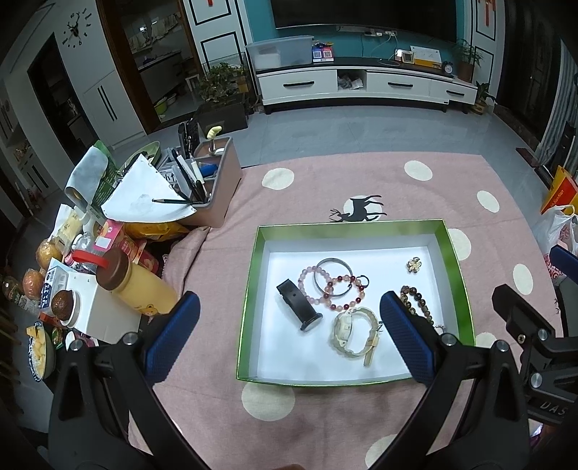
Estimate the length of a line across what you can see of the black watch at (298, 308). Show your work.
Actual size: about 6.9 cm
Edges: (278, 285), (314, 325)
Apparent size = sqrt((314 - 278)^2 + (325 - 285)^2) = 54 px
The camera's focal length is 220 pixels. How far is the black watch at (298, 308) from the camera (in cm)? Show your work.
Distance from the camera = focal length * actual size / apparent size = 220 * 6.9 / 54 = 28.1 cm
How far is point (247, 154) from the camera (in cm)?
136.4
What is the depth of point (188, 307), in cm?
9.4
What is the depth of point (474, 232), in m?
0.323
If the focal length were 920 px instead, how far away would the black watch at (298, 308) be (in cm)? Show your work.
Distance from the camera = focal length * actual size / apparent size = 920 * 6.9 / 54 = 117.6 cm
